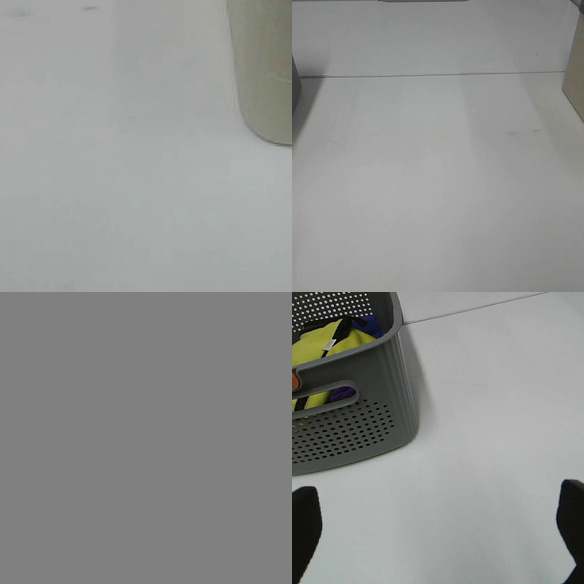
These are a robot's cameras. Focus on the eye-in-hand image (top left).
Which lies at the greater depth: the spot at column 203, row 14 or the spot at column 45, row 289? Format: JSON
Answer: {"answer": "spot at column 203, row 14"}
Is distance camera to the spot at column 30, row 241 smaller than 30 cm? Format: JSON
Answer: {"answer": false}
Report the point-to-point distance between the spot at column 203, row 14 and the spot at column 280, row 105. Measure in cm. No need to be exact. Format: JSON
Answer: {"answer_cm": 14}
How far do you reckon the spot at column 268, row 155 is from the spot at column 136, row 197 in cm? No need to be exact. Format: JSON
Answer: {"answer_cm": 9}
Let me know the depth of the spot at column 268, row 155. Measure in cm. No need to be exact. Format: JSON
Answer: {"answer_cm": 44}
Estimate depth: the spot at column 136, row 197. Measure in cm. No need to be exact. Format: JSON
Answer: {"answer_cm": 42}
